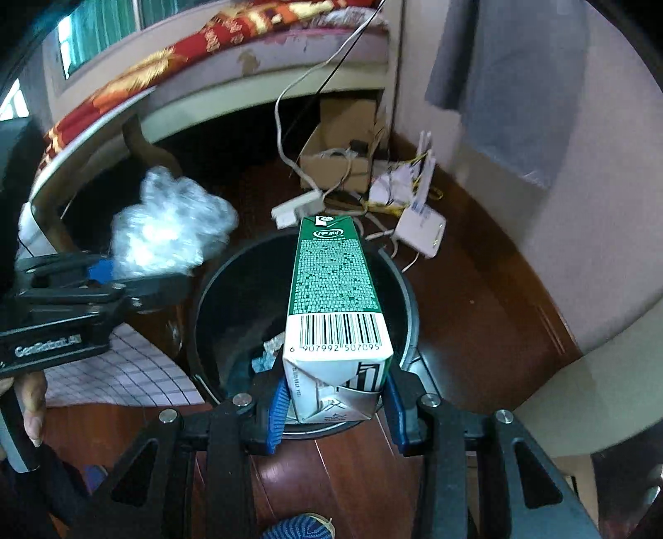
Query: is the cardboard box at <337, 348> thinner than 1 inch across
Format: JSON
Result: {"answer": false}
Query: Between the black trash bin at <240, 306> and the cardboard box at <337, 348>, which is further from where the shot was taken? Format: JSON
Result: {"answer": "black trash bin"}
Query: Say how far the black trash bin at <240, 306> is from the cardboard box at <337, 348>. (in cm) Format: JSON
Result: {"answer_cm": 28.9}
